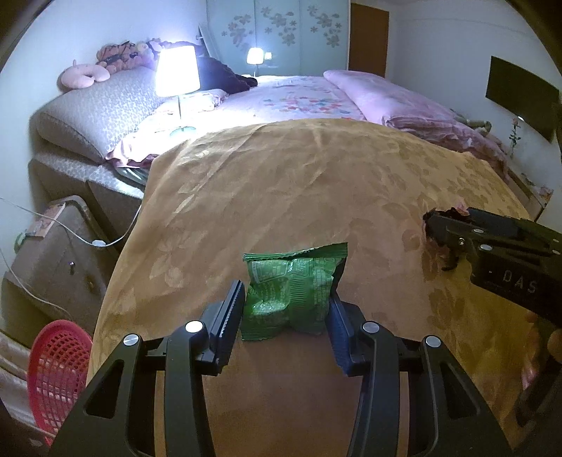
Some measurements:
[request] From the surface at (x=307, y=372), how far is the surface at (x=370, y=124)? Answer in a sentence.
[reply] In the real scene, the surface at (x=307, y=372) and the surface at (x=370, y=124) are separated by 0.429 metres, point to point.
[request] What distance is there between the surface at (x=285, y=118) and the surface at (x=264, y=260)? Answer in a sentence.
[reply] As the crow flies, the surface at (x=285, y=118) to the surface at (x=264, y=260) is 0.789 metres.
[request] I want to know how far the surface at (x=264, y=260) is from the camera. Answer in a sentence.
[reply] The photo places the surface at (x=264, y=260) at a depth of 0.122 metres.
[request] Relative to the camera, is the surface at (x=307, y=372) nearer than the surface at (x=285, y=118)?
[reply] Yes.
